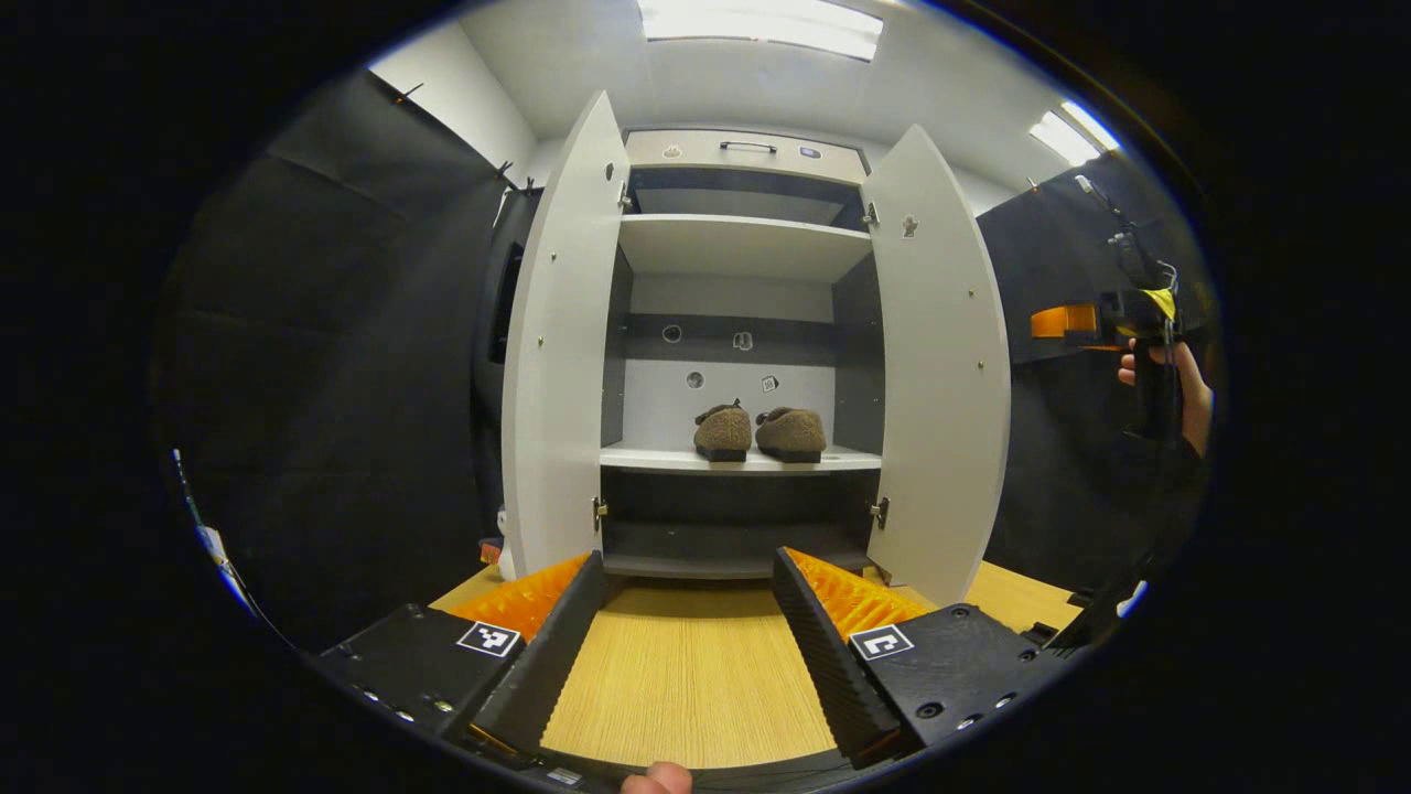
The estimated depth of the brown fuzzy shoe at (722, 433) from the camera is 48.1 cm.
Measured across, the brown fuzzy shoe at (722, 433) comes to 8.1 cm.
